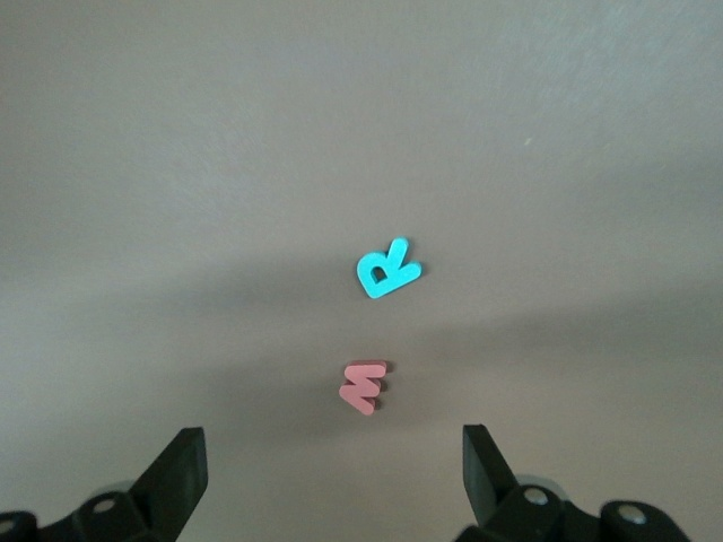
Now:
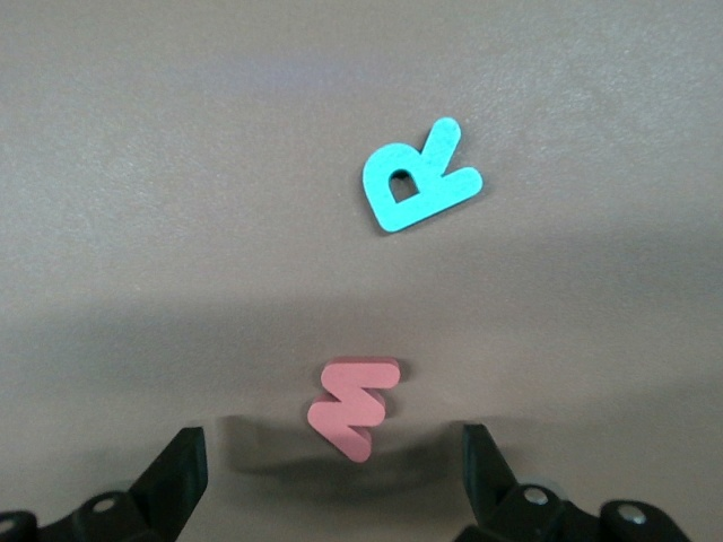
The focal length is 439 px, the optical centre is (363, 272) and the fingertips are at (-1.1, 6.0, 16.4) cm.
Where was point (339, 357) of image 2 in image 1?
[353, 361]
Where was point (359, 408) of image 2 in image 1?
[366, 388]
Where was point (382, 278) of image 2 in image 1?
[373, 320]
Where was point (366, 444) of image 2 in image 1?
[371, 406]
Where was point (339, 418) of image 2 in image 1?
[355, 393]
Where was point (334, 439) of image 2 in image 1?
[354, 404]
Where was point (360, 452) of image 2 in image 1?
[368, 410]
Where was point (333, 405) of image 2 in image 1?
[352, 387]
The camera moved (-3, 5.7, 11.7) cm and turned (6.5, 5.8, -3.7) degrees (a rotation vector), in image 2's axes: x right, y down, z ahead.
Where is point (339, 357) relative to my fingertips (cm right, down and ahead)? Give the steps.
Match in image 1: (353, 361)
Lens distortion: small
Corrected for the turn = (353, 361) rotated by (-6.5, -5.8, 3.7) degrees = (300, 413)
Shift in y = 413 - 357 = 56 px
Pixels from centre = 413 - 272 = 141 px
Depth = (focal length * move down - pixels from centre * move ahead) / shift = (439 * 5.7 - 141 * 11.7) / 56 = (2502.3 - 1649.7) / 56 = 852.6 / 56 = 15.2 cm
Right of the camera = (x - centre x) * depth / focal length = (339 - 363) * 15.2 / 439 = -0.8 cm
Down from the camera = (y - centre y) * depth / focal length = (357 - 272) * 15.2 / 439 = 2.9 cm
Offset = (right, down, depth) - fingertips = (-0.8, 2.9, 15.2) - (-1.1, 6.0, 16.4) = (0.3, -3.1, -1.2) cm
Between the fingers? no
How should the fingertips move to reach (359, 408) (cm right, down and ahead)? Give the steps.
Match in image 1: (366, 388)
Lens distortion: small
Corrected for the turn = (366, 388) rotated by (-6.5, -5.8, 3.7) degrees = (311, 442)
Shift in x = 311 - 359 = -48 px
Pixels from centre = 311 - 363 = -52 px
Depth = (focal length * move right - pixels from centre * move ahead) / shift = (439 * (-3) - (-52) * 11.7) / (-48) = (-1317 - (-608.4)) / (-48) = -708.6 / (-48) = 14.8 cm
Right of the camera = (x - centre x) * depth / focal length = (359 - 363) * 14.8 / 439 = -0.1 cm
Down from the camera = (y - centre y) * depth / focal length = (408 - 272) * 14.8 / 439 = 4.6 cm
Offset = (right, down, depth) - fingertips = (-0.1, 4.6, 14.8) - (-1.1, 6.0, 16.4) = (1.0, -1.4, -1.6) cm
Between the fingers? maybe
